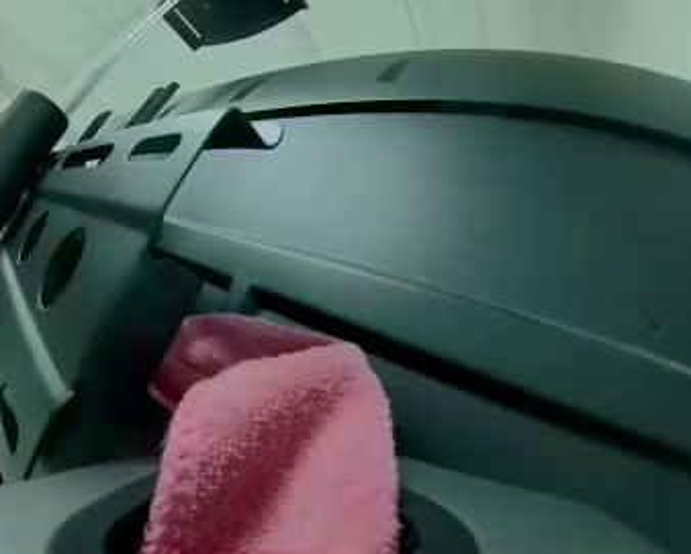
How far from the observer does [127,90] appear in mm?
2153

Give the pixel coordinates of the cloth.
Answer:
[281, 456]

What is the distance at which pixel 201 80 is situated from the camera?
6.230 feet

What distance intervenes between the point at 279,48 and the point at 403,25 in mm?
723

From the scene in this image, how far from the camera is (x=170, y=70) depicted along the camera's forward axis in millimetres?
1849

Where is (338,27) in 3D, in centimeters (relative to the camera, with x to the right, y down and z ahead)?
(1.9, -124.4, 133.2)

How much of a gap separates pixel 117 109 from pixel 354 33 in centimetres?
268.2

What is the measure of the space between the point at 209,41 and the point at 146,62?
224.4 cm

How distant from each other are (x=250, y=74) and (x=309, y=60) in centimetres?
46.4

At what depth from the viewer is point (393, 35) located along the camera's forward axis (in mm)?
1302

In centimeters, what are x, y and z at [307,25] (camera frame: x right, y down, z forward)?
(-13.5, -130.0, 135.3)

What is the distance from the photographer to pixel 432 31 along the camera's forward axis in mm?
1225

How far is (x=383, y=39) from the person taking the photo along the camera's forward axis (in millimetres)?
1336

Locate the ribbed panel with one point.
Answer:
(505,240)

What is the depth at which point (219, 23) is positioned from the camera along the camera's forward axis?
396 millimetres

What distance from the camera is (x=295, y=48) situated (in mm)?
1505
